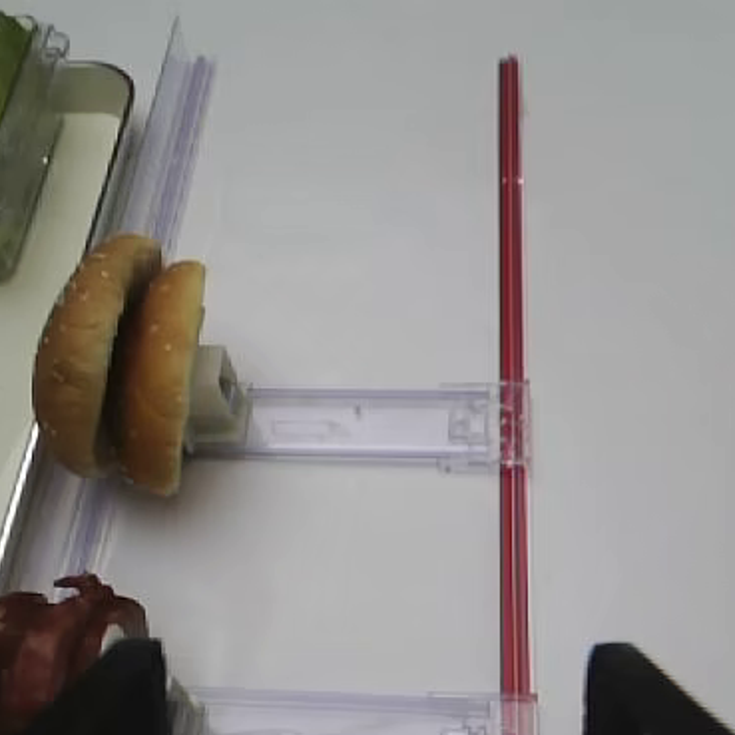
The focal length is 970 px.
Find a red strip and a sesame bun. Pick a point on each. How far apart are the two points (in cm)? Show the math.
Red strip: pixel (516, 656), depth ~ 34.0 cm
Sesame bun: pixel (108, 279), depth ~ 32.7 cm
Gap across the image ~ 19.0 cm
Depth gap = 34.0 - 32.7 = 1.3 cm
Total distance = sqrt(gap across the image**2 + depth gap**2) = sqrt(19.0**2 + 1.3**2) = 19.0 cm
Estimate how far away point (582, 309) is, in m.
0.419
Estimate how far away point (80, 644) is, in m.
0.292
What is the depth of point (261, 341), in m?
0.422
